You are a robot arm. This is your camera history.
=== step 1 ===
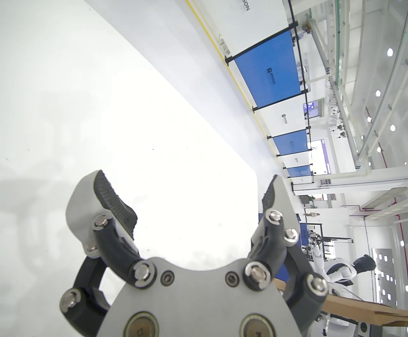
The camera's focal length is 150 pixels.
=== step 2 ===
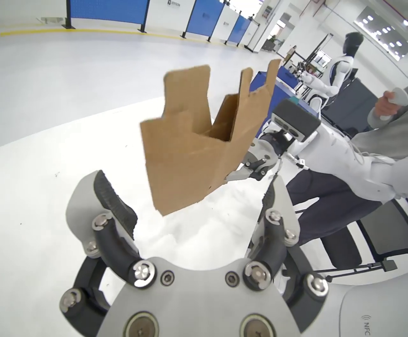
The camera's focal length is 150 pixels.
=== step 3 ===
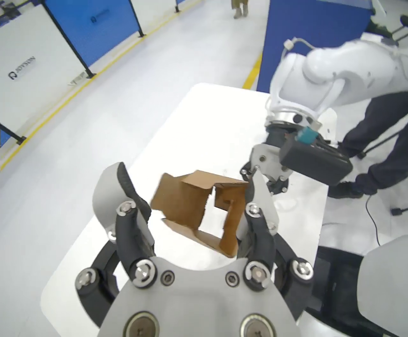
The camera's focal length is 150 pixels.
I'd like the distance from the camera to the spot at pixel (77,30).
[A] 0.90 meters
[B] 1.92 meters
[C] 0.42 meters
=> B
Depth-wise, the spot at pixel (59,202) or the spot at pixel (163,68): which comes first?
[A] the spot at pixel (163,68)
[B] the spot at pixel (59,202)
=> B
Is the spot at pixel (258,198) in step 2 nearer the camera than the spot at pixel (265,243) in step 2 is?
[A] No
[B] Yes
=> A
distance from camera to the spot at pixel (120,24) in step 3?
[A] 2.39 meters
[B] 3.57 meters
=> A
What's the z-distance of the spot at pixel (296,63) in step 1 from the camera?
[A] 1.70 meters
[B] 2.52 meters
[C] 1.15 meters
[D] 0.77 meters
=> B
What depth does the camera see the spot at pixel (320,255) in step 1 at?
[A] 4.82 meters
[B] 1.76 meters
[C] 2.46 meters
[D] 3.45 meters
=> B
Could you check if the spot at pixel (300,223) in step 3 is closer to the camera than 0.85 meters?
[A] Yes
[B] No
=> A
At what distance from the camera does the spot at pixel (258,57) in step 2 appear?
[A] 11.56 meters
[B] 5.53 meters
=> B
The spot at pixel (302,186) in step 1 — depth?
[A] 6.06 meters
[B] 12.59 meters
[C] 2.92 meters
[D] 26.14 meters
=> A
